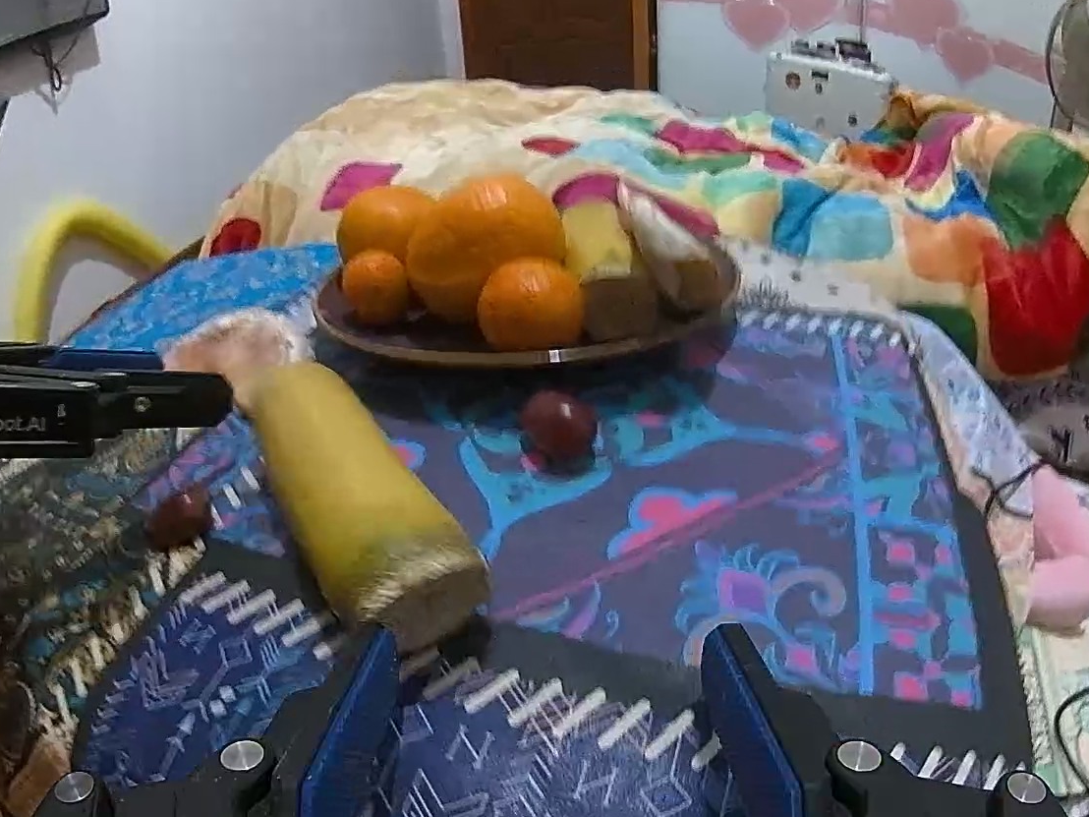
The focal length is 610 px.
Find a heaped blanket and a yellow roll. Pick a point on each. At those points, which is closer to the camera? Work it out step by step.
Heaped blanket: pixel (1041, 247), depth ≈ 40.9 cm
Yellow roll: pixel (385, 549), depth ≈ 12.3 cm
Comparison: 12.3 < 40.9
Closer to the camera: yellow roll
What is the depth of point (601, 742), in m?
0.120
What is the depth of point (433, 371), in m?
0.234
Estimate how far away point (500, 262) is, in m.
0.212
